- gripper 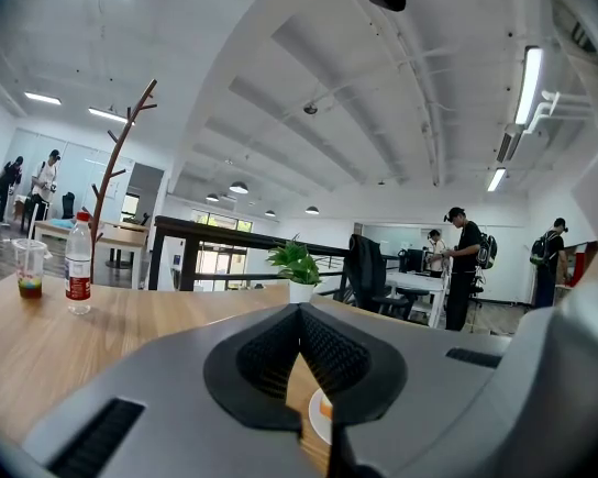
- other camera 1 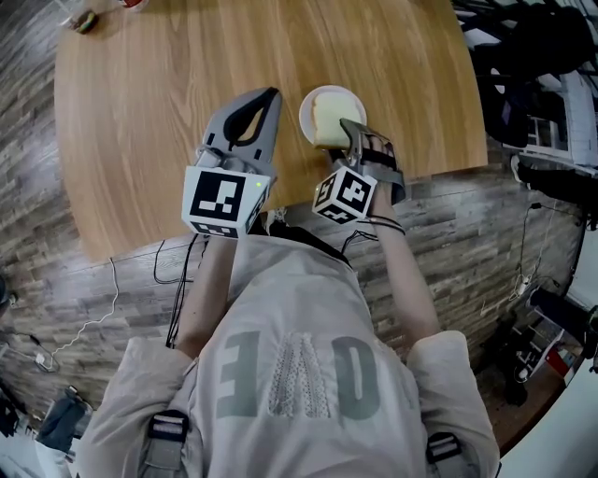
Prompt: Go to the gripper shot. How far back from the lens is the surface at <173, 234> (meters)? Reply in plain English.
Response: Around 0.61 m.

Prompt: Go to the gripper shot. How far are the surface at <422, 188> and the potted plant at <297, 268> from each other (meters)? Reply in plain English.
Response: My estimate is 5.92 m.

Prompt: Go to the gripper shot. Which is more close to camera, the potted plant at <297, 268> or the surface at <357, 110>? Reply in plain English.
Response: The potted plant at <297, 268>, it seems.

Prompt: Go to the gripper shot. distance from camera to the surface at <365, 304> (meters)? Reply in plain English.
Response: Close to 1.29 m.

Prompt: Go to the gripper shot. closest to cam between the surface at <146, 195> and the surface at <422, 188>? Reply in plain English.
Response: Going with the surface at <146, 195>.

